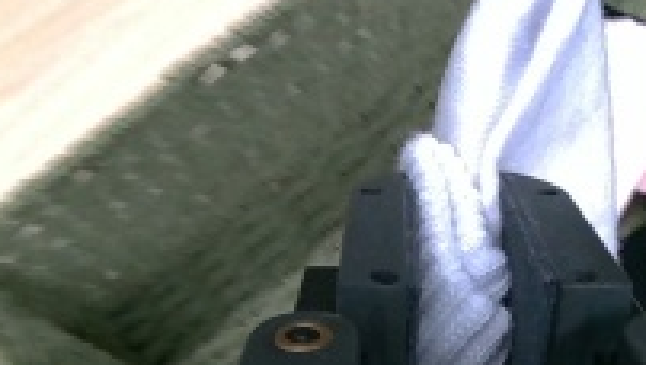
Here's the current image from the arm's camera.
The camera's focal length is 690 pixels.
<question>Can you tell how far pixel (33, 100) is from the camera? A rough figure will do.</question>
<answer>Maybe 38 centimetres.</answer>
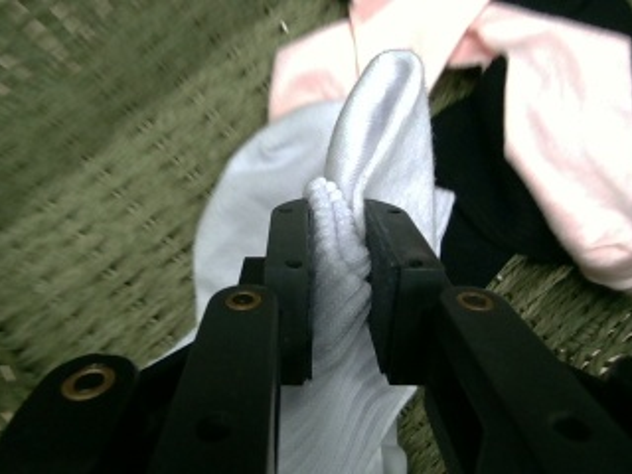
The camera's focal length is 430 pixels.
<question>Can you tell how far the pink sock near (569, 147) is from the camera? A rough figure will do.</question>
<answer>Maybe 18 centimetres.</answer>
